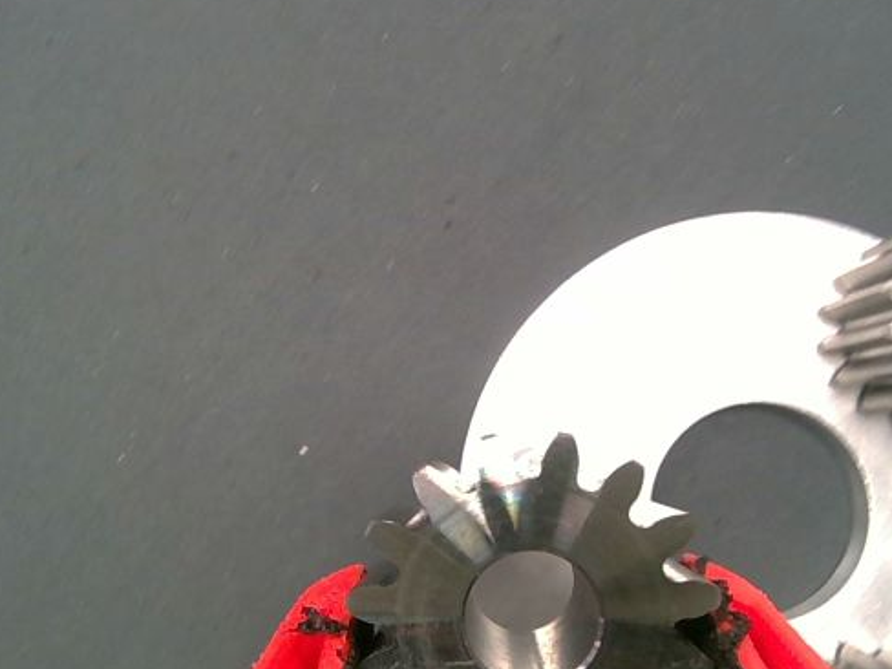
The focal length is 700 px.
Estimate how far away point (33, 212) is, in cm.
16.6
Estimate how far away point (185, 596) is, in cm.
16.3
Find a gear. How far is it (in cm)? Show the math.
Pixel: (578, 644)
Edges: (364, 664), (711, 584)
Size in pixels = sqrt((711 - 364)**2 + (664 - 584)**2) = 356 px
Real size ~ 3.9 cm
Depth = focal length * real size / size in pixels = 700 * 3.9 / 356 = 7.7 cm
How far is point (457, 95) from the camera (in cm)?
16.7
